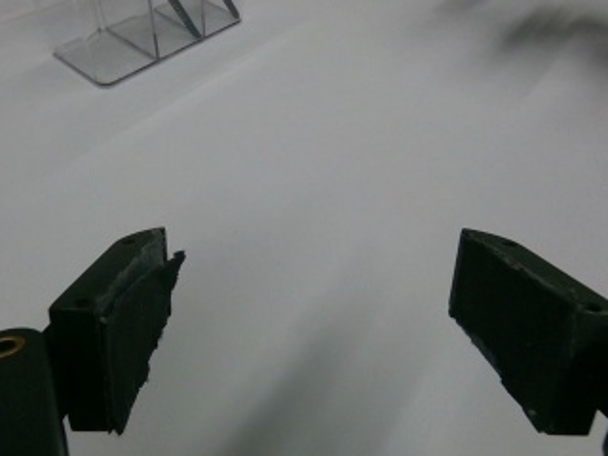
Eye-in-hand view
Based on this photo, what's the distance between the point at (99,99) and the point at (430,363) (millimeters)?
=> 228
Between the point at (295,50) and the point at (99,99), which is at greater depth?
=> point at (295,50)
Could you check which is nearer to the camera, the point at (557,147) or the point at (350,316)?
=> point at (350,316)
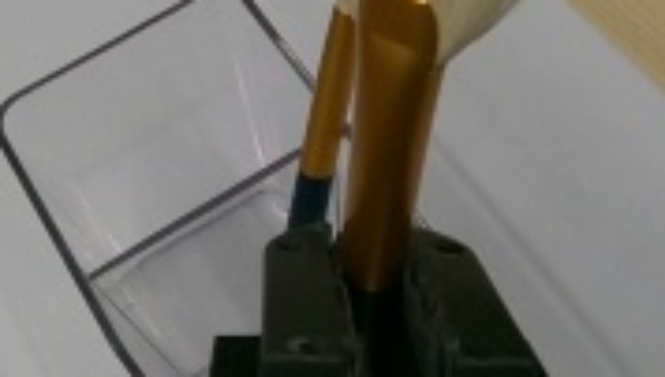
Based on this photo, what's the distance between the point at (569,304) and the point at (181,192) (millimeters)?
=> 129
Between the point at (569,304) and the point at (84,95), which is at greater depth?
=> point at (569,304)
